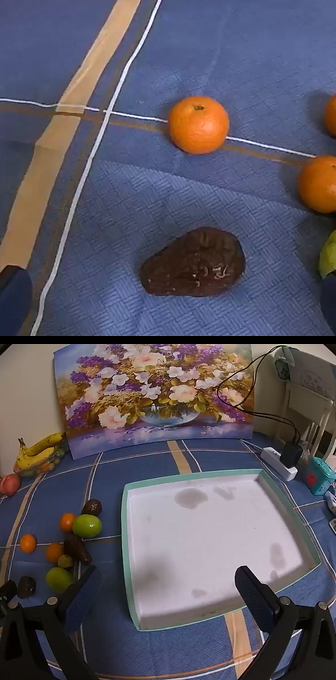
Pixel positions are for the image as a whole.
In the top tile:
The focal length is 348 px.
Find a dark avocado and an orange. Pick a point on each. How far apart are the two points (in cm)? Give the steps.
Dark avocado: at (193, 263), depth ≈ 16.6 cm
Orange: at (199, 125), depth ≈ 20.7 cm
Gap in the image plane ≈ 7.2 cm
Depth gap = 20.7 − 16.6 = 4.1 cm
Total distance = √(gap in the image plane² + depth gap²) = √(7.2² + 4.1²) = 8.3 cm
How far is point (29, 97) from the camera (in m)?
0.27
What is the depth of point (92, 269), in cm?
19.4
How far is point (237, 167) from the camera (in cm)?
22.0
